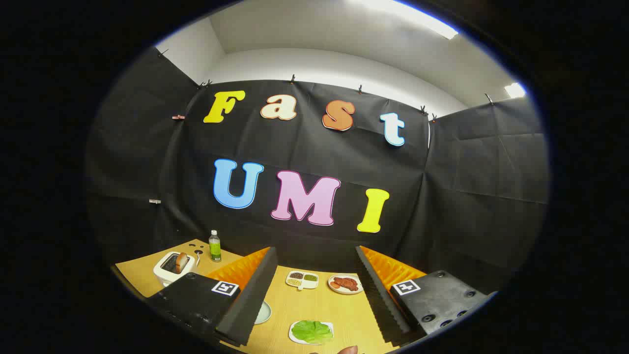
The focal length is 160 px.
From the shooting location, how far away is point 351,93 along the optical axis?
3.220ft

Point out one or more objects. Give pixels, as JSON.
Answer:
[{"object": "small white rectangular tray", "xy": [293, 338]}, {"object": "pale round plate", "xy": [263, 312]}, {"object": "clear green-labelled bottle", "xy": [214, 246]}, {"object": "pale wooden tabletop", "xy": [343, 309]}, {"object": "white boxy toaster", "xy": [170, 268]}]

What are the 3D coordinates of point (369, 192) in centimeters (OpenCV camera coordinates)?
(30.0, 6.5, 92.2)

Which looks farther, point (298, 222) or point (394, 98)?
point (394, 98)

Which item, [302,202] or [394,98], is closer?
[302,202]

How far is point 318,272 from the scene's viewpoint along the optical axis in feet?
2.59

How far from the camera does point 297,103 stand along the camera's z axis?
93.9 cm

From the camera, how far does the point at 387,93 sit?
3.458 ft

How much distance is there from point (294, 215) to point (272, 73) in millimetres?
1318

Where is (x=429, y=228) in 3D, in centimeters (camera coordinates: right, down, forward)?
(70.8, 33.3, 81.7)

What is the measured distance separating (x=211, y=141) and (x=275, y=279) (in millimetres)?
1038

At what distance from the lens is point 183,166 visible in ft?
2.77

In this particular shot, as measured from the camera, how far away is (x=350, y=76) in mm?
1060

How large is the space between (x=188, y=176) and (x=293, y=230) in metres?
0.83

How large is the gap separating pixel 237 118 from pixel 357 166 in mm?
877

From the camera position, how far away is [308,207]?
2.901 feet

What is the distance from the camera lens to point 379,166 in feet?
3.08
